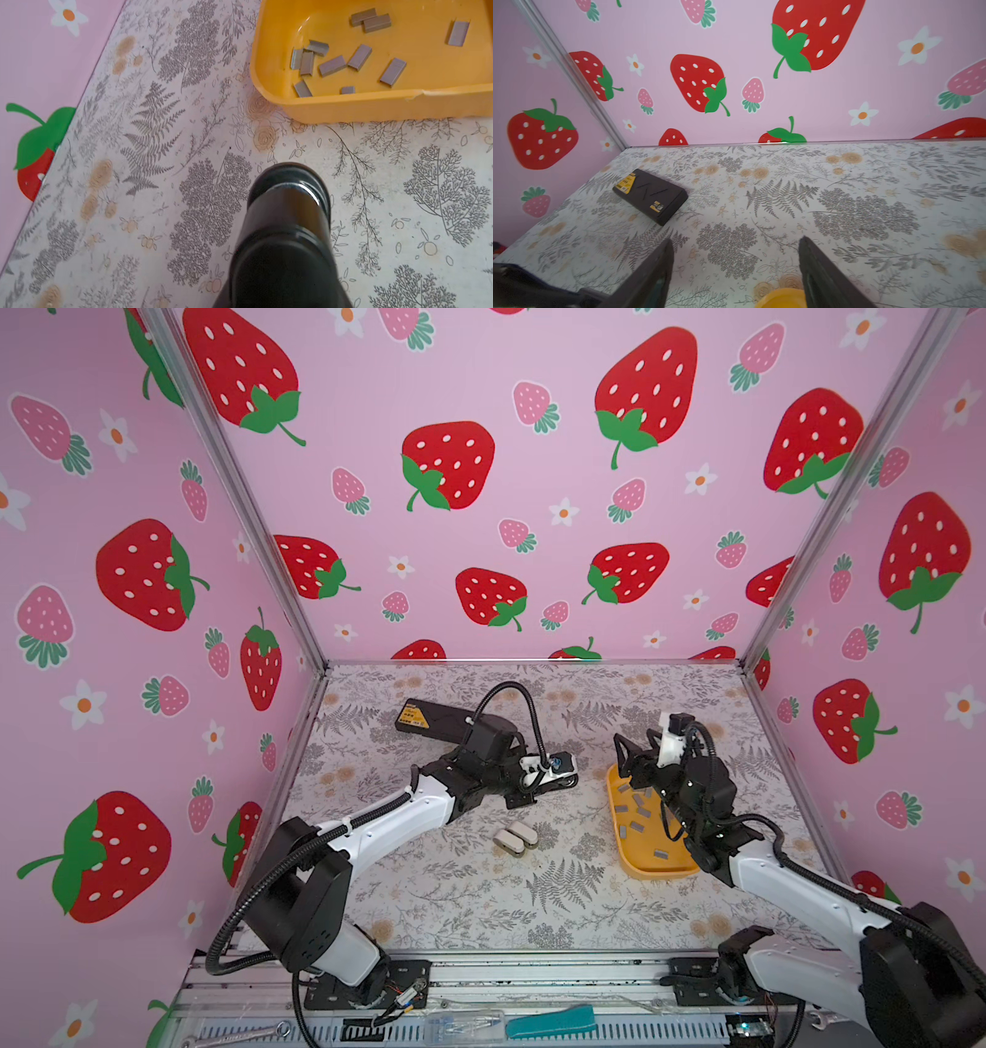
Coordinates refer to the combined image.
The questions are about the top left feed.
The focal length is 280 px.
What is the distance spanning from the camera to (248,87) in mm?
339

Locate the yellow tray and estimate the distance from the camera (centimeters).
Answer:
(415, 108), 20.2 centimeters

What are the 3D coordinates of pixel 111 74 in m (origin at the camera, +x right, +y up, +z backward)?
(-0.217, 0.125, -0.486)

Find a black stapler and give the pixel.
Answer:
(288, 216)

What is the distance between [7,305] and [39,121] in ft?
0.793

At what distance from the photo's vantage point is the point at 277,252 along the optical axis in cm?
6.6

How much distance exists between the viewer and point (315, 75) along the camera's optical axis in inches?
11.65

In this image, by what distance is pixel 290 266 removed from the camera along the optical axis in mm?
66

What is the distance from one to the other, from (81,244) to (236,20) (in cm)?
33.3

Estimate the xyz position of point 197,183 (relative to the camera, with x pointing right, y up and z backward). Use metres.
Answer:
(-0.052, -0.029, -0.328)

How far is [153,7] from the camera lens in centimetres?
50.3

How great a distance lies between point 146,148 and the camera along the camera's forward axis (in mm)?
385

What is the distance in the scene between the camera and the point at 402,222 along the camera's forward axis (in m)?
0.216

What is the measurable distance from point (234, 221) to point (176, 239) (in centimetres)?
7.0

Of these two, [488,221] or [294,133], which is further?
[294,133]

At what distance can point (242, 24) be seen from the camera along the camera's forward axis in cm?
38.3

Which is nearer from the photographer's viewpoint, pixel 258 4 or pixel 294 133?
pixel 294 133

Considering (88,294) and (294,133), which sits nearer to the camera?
(294,133)

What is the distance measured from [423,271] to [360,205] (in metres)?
0.064
